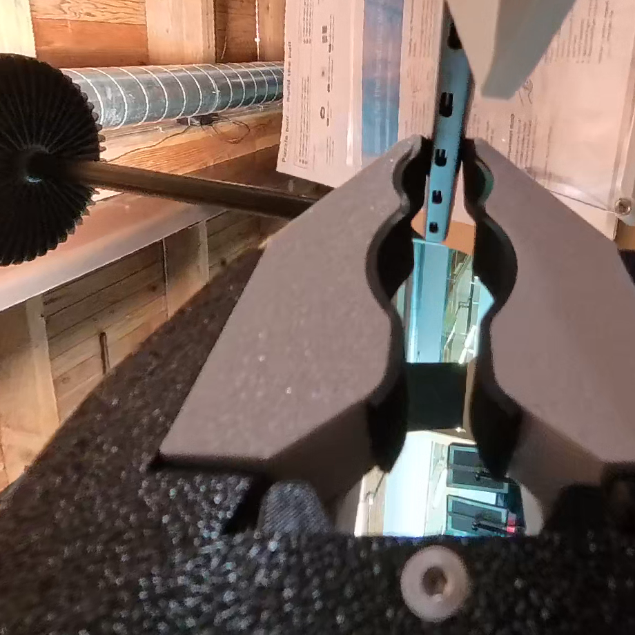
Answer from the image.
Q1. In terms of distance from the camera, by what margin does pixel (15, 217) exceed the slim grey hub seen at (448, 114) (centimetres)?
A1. 108.3

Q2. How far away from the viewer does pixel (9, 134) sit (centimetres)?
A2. 112.4

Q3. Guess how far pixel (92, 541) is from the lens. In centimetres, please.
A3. 6.9

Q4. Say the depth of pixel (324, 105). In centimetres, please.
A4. 56.5

